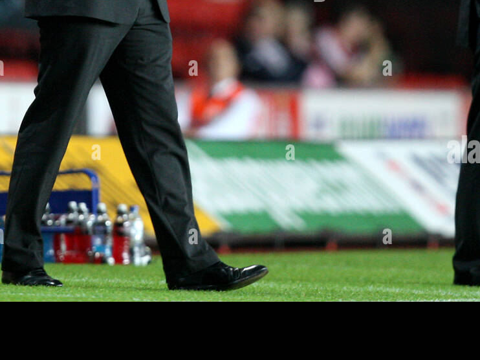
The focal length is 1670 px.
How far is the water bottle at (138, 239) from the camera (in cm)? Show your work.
Edges: (136, 205), (141, 265)
Actual span: about 33.6 cm
Span in the image = sqrt((141 - 136)^2 + (265 - 205)^2) = 60 px
Depth = focal length * actual span / span in the image = 1670 * 33.6 / 60 = 935.2 cm
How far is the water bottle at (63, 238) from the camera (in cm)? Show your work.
Edges: (69, 201), (64, 262)
Actual span: about 33.6 cm
Span in the image = sqrt((69 - 64)^2 + (262 - 201)^2) = 61 px
Depth = focal length * actual span / span in the image = 1670 * 33.6 / 61 = 919.9 cm
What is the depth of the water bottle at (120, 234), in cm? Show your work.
Edges: (120, 203), (121, 264)
Actual span: about 33.2 cm
Span in the image = sqrt((121 - 120)^2 + (264 - 203)^2) = 61 px
Depth = focal length * actual span / span in the image = 1670 * 33.2 / 61 = 908.9 cm
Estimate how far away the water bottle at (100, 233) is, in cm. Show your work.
Edges: (100, 202), (103, 262)
Actual span: about 32.6 cm
Span in the image = sqrt((103 - 100)^2 + (262 - 202)^2) = 60 px
Depth = focal length * actual span / span in the image = 1670 * 32.6 / 60 = 907.4 cm
